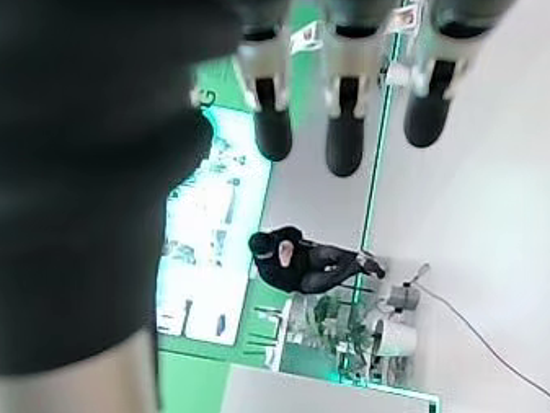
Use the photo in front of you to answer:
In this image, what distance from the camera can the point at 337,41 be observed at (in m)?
0.156

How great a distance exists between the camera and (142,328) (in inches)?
2.75

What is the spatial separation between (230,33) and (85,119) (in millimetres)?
20

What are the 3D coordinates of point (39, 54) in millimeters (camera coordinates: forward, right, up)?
(49, -21, 13)

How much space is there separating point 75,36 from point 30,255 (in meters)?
0.023

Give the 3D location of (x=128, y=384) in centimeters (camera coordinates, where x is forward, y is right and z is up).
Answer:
(7.1, -2.1, -2.5)

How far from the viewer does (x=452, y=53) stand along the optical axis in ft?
0.484

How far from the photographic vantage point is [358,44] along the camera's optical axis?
15.4cm

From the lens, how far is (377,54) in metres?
0.163

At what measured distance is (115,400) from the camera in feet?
0.230

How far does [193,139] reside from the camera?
63 millimetres

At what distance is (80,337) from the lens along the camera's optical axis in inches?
2.50

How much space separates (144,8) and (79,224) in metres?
0.023

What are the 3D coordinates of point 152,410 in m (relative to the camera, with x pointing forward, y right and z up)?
(0.077, -0.019, -0.032)

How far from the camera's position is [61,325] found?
6.2cm
